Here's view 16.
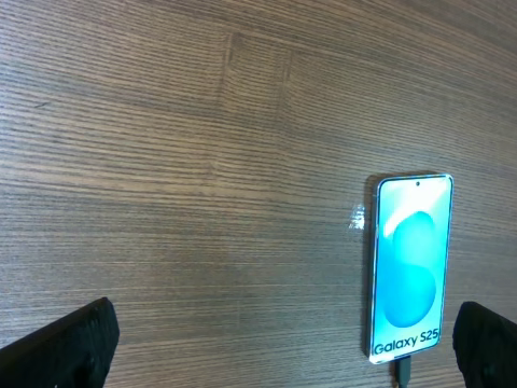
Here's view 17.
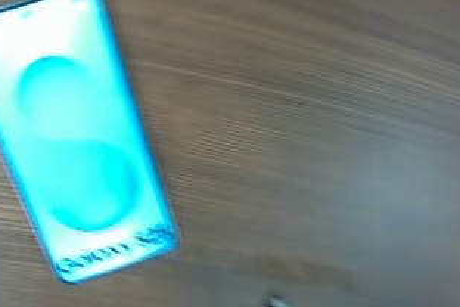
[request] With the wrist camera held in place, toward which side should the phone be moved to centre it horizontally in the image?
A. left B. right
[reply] B
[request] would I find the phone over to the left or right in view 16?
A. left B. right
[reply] B
